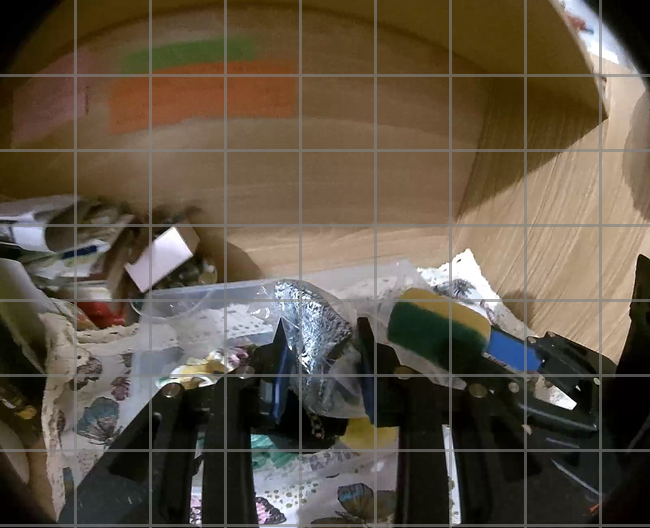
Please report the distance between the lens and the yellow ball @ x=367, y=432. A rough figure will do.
0.15 m
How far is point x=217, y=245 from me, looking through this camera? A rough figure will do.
0.30 m
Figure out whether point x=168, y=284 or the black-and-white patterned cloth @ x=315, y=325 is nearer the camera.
the black-and-white patterned cloth @ x=315, y=325
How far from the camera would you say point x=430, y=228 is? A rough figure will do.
0.42 m
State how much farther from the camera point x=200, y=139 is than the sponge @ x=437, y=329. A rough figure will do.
0.09 m
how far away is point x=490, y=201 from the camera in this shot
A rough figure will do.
0.34 m
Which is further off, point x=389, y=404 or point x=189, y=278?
point x=189, y=278
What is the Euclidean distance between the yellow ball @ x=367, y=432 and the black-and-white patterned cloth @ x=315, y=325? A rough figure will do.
0.12 m
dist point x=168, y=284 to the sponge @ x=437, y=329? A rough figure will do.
0.25 m
